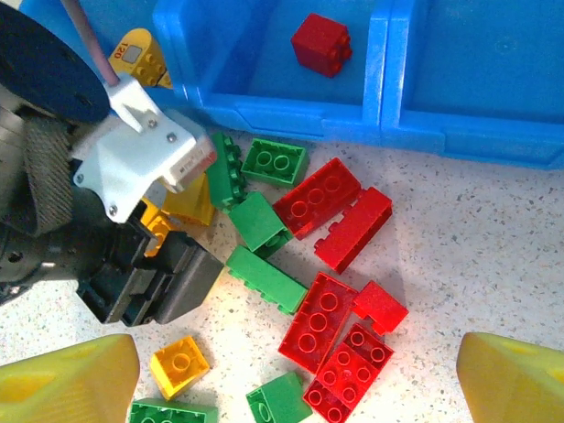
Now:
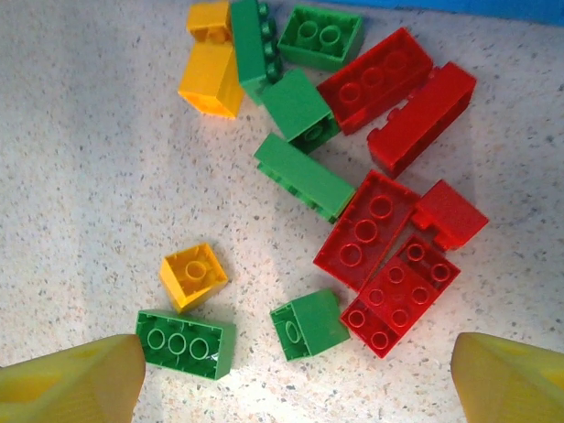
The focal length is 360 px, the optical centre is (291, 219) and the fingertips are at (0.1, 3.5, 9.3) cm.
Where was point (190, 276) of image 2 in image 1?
[176, 368]
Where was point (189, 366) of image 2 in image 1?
out of view
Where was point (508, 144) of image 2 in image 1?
[425, 242]
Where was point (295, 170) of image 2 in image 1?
[259, 275]
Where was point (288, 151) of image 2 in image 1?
[253, 259]
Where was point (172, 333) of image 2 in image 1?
[162, 420]
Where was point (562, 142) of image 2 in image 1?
[463, 240]
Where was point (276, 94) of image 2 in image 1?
[241, 212]
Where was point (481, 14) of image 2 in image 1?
[389, 147]
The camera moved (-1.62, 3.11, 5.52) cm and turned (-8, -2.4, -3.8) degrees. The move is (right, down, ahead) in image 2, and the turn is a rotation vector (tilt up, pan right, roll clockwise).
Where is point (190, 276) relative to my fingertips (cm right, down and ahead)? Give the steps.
Match in image 1: (176, 368)
Lens distortion: small
Without the rotation = (176, 368) rotated by (8, 2.4, 3.8) degrees = (190, 304)
Shift in y = 304 − 276 = 28 px
Pixels from centre = 304 − 219 = 85 px
Depth = (focal length × move down − pixels from centre × move ahead) ÷ shift = (360 × 3.11 − 85 × 5.52) ÷ 28 = (1119.6 − 469.2) ÷ 28 = 650.4 ÷ 28 = 23.2 cm
Right of the camera = (x − centre x) × depth ÷ focal length = (190 − 291) × 23.2 ÷ 360 = -6.5 cm
Down from the camera = (y − centre y) × depth ÷ focal length = (276 − 219) × 23.2 ÷ 360 = 3.7 cm
Offset = (right, down, depth) − fingertips = (-6.5, 3.7, 23.2) − (0.1, 3.5, 9.3) = (-6.6, 0.2, 13.9) cm
Between the fingers? no
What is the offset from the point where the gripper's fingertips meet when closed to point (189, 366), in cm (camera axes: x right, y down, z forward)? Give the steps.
Match in image 1: out of view, so can't triangulate
Depth ≈ 22.2 cm
Right of the camera = (x − centre x) × depth ÷ focal length = (189 − 291) × 22.2 ÷ 360 = -6.3 cm
Down from the camera = (y − centre y) × depth ÷ focal length = (366 − 219) × 22.2 ÷ 360 = 9.1 cm
Offset = (right, down, depth) − fingertips = (-6.3, 9.1, 22.2) − (0.1, 3.5, 9.3) = (-6.4, 5.6, 12.9) cm
Between the fingers? no
